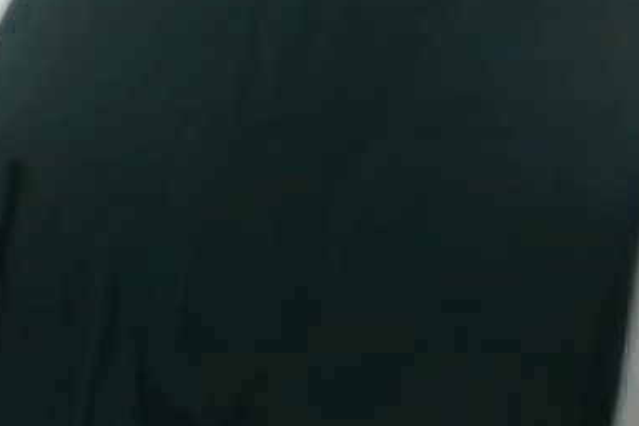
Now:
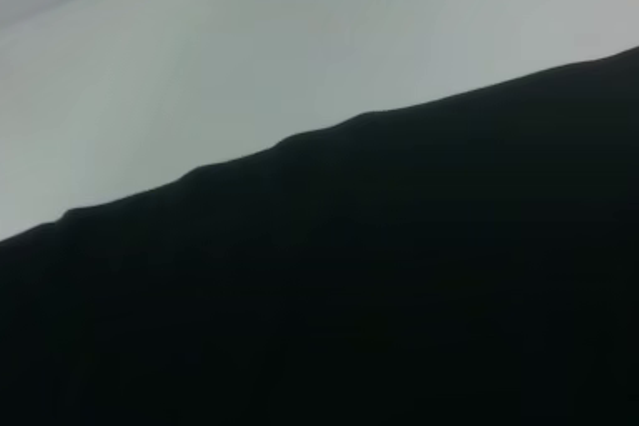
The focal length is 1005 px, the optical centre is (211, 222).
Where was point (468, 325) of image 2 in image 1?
out of view
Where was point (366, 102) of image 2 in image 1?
out of view
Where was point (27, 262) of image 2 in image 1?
out of view
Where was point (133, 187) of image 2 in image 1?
out of view
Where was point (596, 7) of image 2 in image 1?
out of view
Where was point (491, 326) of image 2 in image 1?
out of view
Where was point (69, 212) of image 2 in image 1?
out of view
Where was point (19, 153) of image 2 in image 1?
out of view
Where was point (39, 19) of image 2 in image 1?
out of view
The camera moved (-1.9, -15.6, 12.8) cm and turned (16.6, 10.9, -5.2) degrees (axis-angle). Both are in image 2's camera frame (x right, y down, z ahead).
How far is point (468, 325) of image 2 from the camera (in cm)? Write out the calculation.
Match in image 1: out of view, so can't triangulate
Depth by eye ≈ 41.0 cm
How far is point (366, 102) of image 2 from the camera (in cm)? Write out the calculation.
Match in image 1: out of view, so can't triangulate
Depth by eye ≈ 59.4 cm
